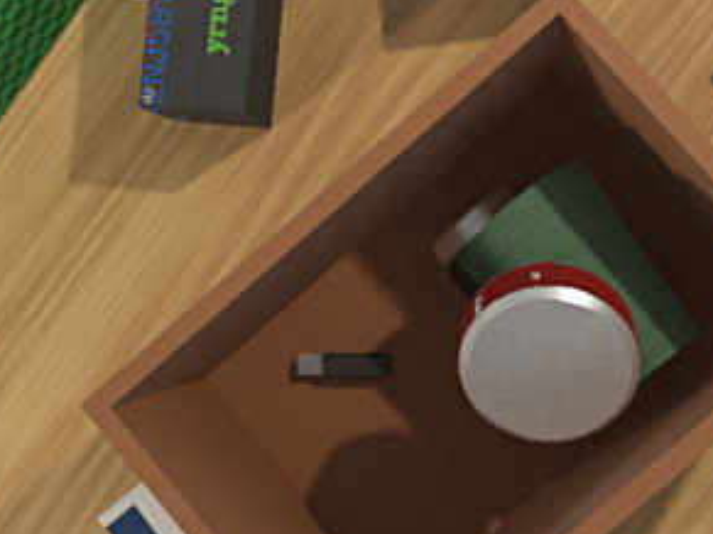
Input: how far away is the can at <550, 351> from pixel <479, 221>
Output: 5.7 in
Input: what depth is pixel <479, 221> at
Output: 35.1 in
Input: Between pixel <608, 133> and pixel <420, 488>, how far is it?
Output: 9.3 in
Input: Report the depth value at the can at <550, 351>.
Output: 30.1 in
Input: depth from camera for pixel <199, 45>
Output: 34.7 in
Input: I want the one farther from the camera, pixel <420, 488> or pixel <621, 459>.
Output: pixel <420, 488>
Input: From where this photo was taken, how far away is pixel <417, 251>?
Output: 37.5 in
